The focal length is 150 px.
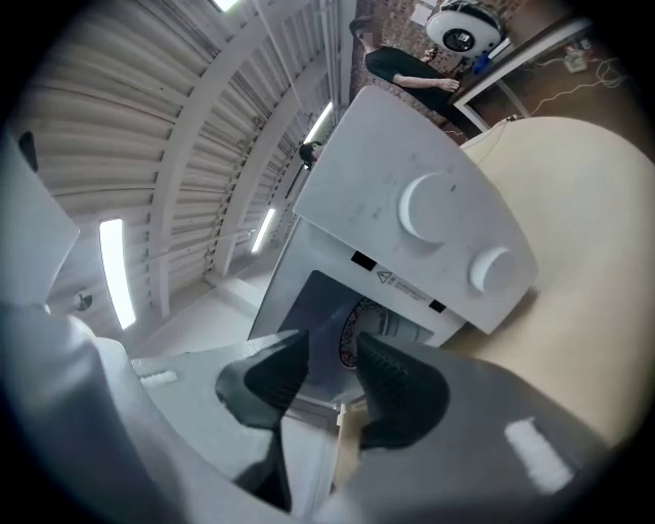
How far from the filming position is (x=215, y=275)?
2909 millimetres

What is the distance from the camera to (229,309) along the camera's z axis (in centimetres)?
273.1

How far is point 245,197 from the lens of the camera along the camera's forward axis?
2.481m

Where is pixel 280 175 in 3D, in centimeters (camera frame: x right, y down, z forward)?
(-135.5, -225.5, 377.8)

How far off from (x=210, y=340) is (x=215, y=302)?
859 mm

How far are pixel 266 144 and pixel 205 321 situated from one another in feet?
10.675

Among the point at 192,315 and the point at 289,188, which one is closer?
the point at 192,315

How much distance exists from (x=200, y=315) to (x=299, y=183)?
421.5 centimetres

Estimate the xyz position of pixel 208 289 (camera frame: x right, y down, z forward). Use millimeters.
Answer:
(-2563, 624, 2712)

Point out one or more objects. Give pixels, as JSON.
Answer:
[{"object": "turntable plate", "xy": [356, 325]}]

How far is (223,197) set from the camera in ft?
7.500

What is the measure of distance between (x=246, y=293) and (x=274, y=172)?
2928 millimetres

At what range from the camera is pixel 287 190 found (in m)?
4.363

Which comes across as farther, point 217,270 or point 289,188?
point 289,188

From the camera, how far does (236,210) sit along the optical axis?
256.2 centimetres

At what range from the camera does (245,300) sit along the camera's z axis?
2.868 metres

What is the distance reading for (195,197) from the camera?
5.649ft

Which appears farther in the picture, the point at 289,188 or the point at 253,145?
the point at 289,188
